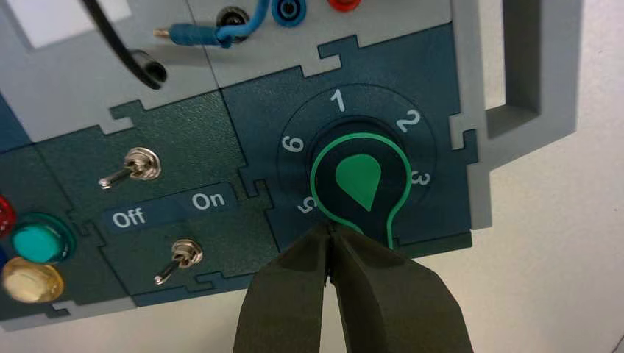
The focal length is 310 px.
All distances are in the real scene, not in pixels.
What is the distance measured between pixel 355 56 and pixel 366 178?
5.0 cm

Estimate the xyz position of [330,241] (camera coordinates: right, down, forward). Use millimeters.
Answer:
(9, 25, 122)

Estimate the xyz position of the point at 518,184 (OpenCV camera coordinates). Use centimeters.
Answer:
(16.0, 0.5, 23.5)

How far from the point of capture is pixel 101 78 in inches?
5.36

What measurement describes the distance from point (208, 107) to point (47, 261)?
0.417 ft

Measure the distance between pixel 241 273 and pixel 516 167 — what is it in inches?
8.22

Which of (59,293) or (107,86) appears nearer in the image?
(107,86)

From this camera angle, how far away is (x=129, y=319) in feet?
1.029

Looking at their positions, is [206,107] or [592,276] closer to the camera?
[206,107]

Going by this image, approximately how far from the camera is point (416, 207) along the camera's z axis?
152 mm

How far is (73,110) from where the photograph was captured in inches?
5.61

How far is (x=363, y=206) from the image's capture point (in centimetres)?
13.3

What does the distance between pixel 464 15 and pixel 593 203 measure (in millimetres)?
215

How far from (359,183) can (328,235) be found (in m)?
0.026

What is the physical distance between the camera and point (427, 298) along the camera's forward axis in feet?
0.239

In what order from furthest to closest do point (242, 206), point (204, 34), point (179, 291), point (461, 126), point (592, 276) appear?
point (592, 276) > point (179, 291) > point (242, 206) > point (461, 126) > point (204, 34)

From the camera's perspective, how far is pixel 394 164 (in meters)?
0.125

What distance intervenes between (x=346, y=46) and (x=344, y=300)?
0.098 m

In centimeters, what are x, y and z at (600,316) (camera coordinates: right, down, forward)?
(26.5, 12.5, 28.1)

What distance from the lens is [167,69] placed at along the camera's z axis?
5.25 inches

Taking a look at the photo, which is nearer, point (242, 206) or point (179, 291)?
point (242, 206)

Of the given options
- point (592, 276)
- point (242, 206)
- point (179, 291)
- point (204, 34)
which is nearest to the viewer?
point (204, 34)

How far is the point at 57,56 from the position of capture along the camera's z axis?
0.439 feet
